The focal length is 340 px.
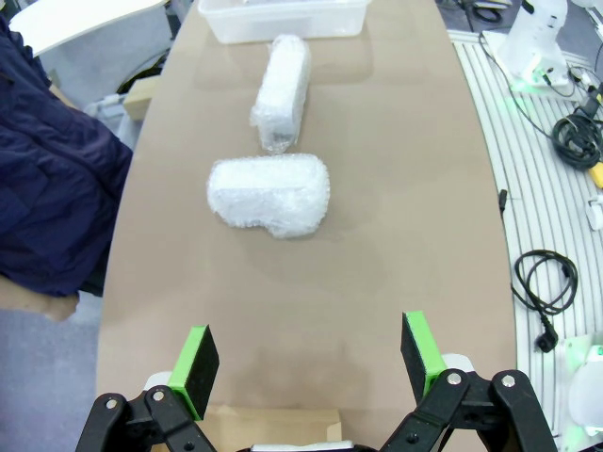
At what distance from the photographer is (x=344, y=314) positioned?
42.6 cm

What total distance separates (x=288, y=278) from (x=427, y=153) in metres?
0.282

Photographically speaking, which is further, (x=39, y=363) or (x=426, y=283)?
(x=39, y=363)

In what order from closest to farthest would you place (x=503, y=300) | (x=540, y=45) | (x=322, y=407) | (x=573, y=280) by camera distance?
(x=322, y=407)
(x=503, y=300)
(x=573, y=280)
(x=540, y=45)

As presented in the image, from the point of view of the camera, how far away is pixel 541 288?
0.535 meters

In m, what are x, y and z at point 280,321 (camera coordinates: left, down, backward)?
(0.032, 0.116, -0.429)

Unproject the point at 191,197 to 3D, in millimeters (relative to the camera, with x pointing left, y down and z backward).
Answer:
(173, -52, -502)

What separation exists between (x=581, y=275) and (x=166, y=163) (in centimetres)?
82.1

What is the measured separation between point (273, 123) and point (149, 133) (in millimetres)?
252

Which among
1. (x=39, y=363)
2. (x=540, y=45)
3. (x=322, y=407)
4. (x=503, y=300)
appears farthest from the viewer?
(x=39, y=363)

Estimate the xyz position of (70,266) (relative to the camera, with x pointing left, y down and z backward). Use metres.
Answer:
(0.490, 0.075, -0.597)

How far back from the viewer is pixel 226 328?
1.412 feet

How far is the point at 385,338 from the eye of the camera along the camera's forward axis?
0.411m

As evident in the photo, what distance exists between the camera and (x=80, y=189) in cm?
53.8

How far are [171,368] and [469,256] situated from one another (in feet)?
1.436

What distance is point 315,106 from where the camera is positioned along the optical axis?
54.4cm

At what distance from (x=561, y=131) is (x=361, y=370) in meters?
0.727

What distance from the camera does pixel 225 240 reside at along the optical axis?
0.473 m

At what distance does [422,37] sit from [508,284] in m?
0.505

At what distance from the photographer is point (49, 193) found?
48.1 cm

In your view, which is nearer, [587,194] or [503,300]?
[503,300]

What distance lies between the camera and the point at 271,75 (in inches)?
18.65

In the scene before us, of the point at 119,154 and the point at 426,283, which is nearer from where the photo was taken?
the point at 426,283
